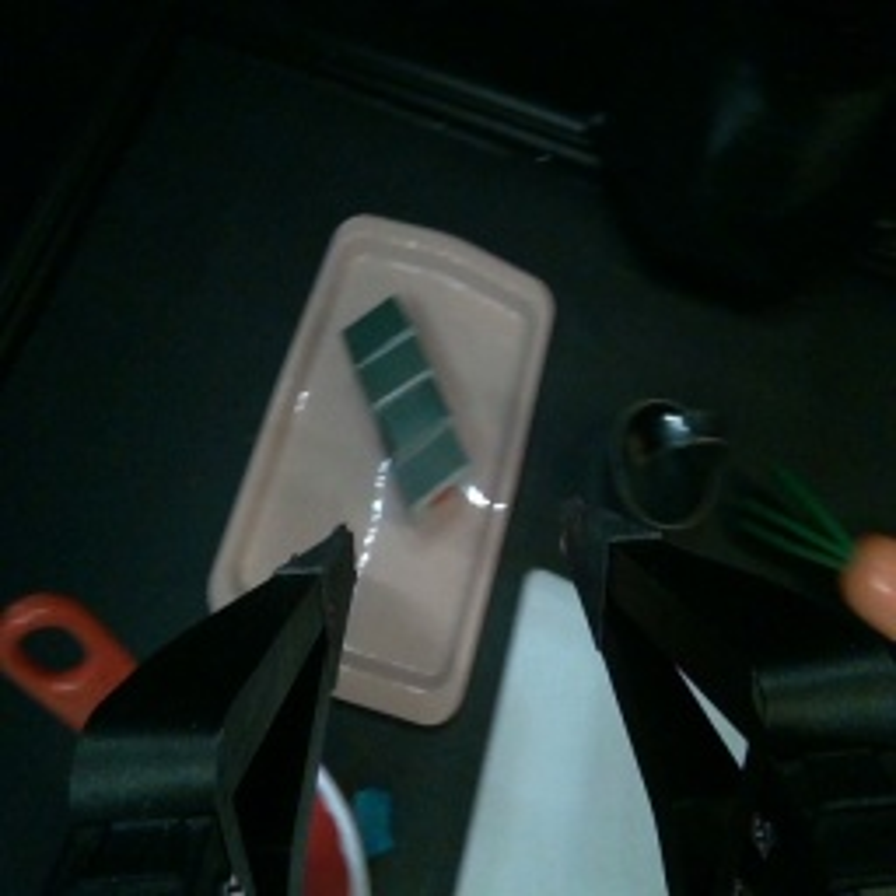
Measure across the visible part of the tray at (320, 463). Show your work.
Actual size ~ 15.6 cm
Edges: (264, 424), (510, 506)
Size in the image = sqrt((510 - 264)**2 + (506 - 424)**2) = 259 px
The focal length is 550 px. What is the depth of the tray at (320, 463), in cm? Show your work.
Distance = focal length * actual size / size in the image = 550 * 15.6 / 259 = 33.1 cm
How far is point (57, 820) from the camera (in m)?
0.29
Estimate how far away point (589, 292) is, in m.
0.37
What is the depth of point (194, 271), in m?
0.37
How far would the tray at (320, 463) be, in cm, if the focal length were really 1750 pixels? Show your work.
Distance = focal length * actual size / size in the image = 1750 * 15.6 / 259 = 105.4 cm
